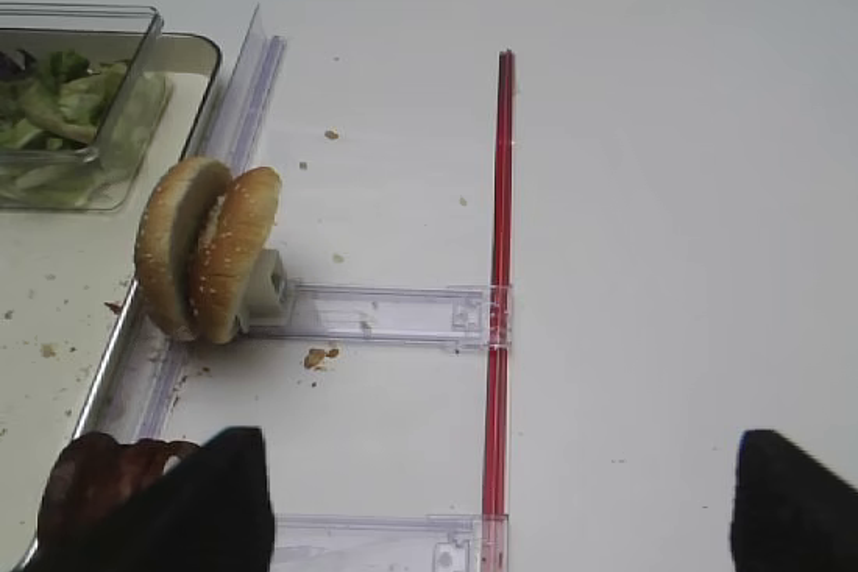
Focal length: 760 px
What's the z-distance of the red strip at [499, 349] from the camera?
39.7cm
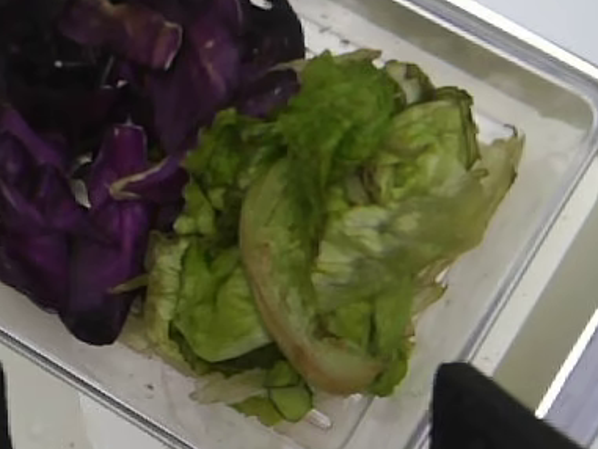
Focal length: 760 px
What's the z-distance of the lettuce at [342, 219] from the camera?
21.0cm
